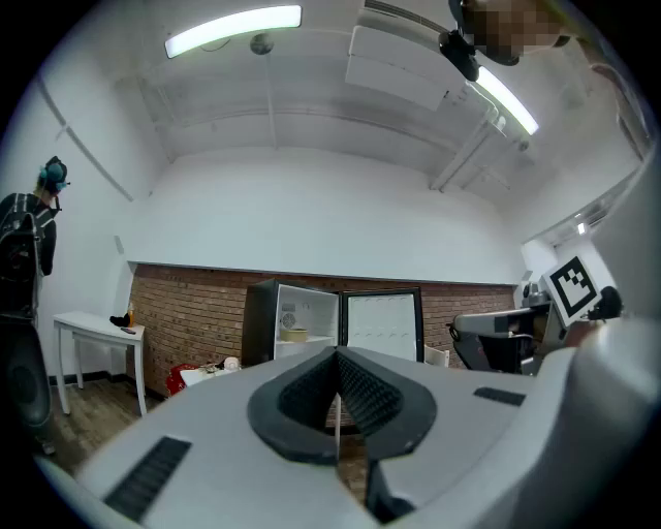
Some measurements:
Input: In terms of distance from the camera, does the point at (216, 308) exceed the point at (461, 230)?
Options: No | Yes
Output: No
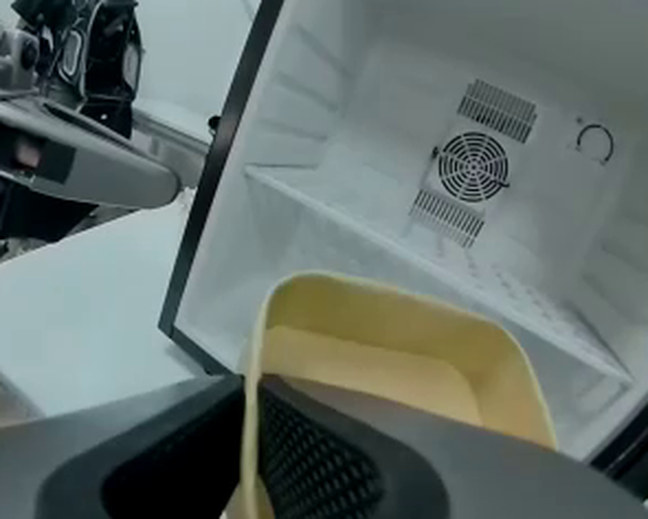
Input: In terms of distance from the camera, does the point at (337, 443) exceed the point at (80, 179)?
Options: No | Yes
Output: No
